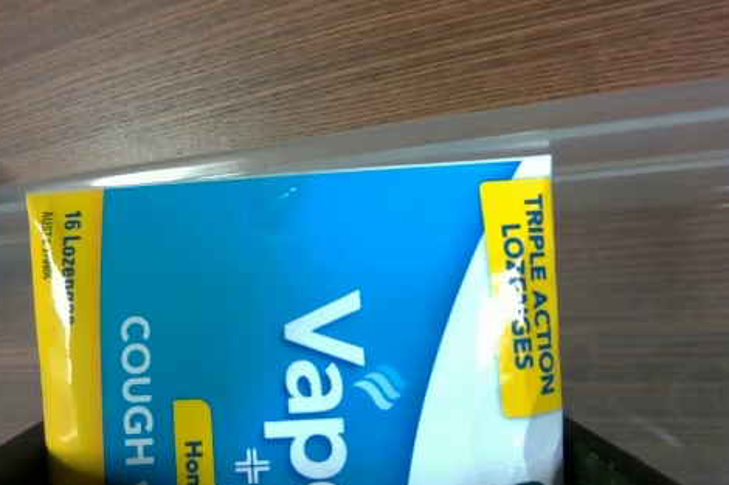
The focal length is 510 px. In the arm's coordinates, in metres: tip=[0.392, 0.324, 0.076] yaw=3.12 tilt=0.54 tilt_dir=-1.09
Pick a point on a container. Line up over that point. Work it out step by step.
Container: at (689, 161)
Where the gripper would land: (320, 424)
Error right in the image ≈ 0.093 m
Error up in the image ≈ 0.061 m
Image right, in the arm's axes = (cos(yaw), sin(yaw)) = (cos(3.12), sin(3.12)) = (-1.000, 0.022)
Image up, in the arm's axes = (-sin(yaw), cos(yaw)) = (-0.022, -1.000)
Move = error right × image right + error up × image up = 0.093 × (-1.000, 0.022) + 0.061 × (-0.022, -1.000) = (-0.094, -0.059) m
New position = tip + move = (0.392, 0.324) + (-0.094, -0.059) = (0.298, 0.265) m
Distance to move = √((-0.094)² + (-0.059)²) = 0.111 m
Lined up before the move (within 0.02 m)? 0.111 ≥ 0.02, so no
